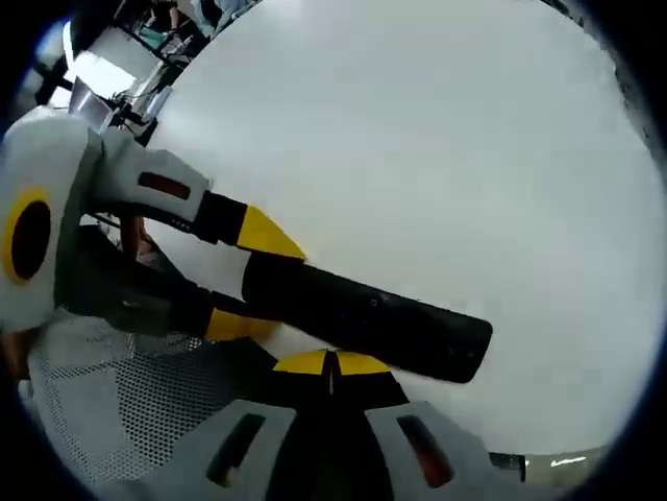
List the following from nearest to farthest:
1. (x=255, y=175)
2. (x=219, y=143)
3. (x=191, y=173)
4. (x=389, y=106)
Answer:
1. (x=191, y=173)
2. (x=389, y=106)
3. (x=255, y=175)
4. (x=219, y=143)

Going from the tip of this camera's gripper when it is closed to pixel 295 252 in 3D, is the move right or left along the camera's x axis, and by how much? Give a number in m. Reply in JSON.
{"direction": "left", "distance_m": 0.032}

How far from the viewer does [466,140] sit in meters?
0.115

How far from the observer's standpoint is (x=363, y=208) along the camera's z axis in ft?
0.431

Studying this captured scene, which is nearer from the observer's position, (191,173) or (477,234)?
(191,173)

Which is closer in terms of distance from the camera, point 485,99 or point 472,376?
point 472,376

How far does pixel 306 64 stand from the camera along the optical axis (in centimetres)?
19.7

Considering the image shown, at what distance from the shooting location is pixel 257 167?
0.574ft

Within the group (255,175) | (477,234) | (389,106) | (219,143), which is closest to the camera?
(477,234)

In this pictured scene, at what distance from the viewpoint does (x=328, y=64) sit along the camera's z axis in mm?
182

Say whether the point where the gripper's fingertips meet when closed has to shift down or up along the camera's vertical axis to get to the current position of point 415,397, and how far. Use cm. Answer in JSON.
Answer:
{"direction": "down", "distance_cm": 2.5}

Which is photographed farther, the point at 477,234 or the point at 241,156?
the point at 241,156

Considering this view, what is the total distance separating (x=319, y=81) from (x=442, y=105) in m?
0.128

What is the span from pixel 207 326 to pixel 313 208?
0.097m

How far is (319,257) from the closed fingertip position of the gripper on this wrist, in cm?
5.6

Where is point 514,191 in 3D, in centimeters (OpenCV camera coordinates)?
(11.3, -3.7, 9.8)

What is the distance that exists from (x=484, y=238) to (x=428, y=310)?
5.2 cm

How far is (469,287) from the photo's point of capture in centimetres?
10.0

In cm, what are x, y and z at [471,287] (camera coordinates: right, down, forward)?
(7.4, 1.9, 10.0)

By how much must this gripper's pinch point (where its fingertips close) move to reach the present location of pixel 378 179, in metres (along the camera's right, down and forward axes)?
(0.018, -0.101, 0.004)

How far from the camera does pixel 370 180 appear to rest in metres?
0.134

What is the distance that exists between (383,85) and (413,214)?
127 mm

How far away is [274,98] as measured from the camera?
19.8 centimetres

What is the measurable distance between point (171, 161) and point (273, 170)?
10.1 cm

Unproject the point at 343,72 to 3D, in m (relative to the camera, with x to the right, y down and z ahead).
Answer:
(0.012, -0.182, 0.169)

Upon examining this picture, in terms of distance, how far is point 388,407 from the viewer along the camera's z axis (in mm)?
61

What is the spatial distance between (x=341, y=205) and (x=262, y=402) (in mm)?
116
